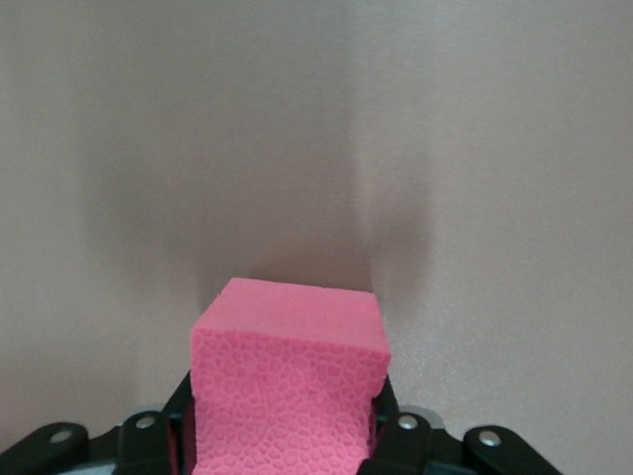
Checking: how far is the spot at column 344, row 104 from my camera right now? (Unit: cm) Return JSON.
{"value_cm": 17.5}
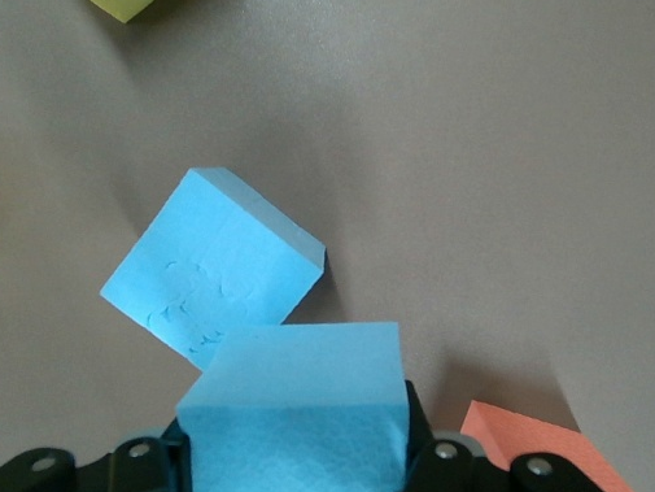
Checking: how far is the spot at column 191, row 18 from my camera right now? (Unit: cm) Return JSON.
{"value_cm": 23.0}
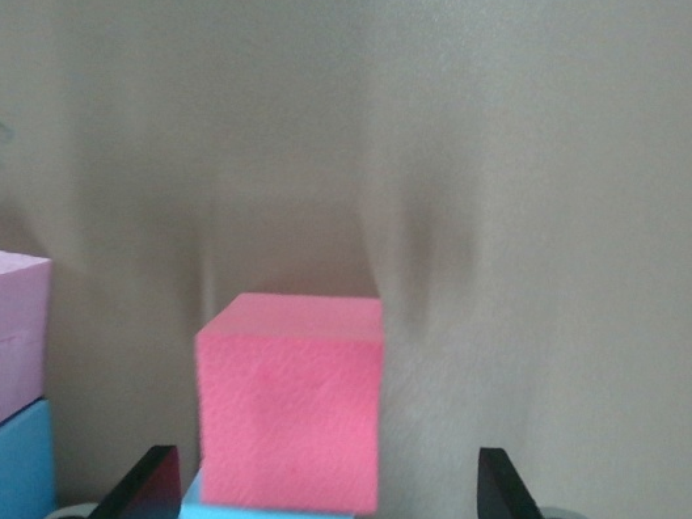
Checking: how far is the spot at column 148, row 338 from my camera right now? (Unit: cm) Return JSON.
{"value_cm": 21.9}
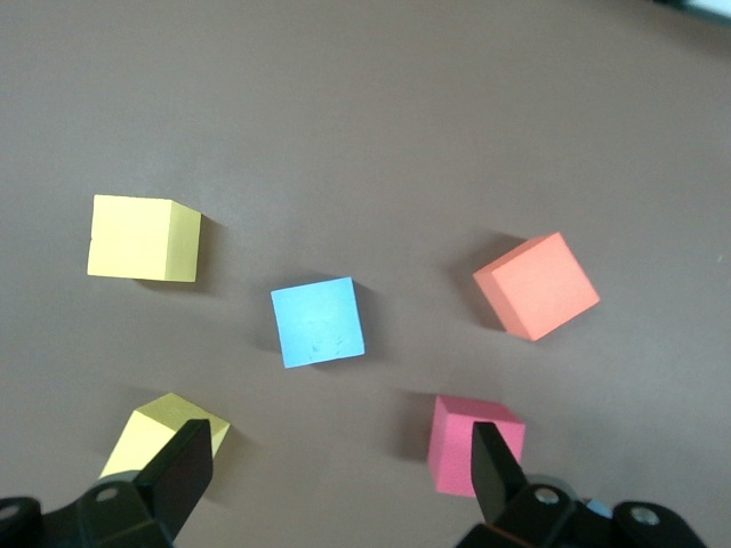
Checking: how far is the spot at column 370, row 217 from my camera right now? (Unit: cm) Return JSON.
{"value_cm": 39.5}
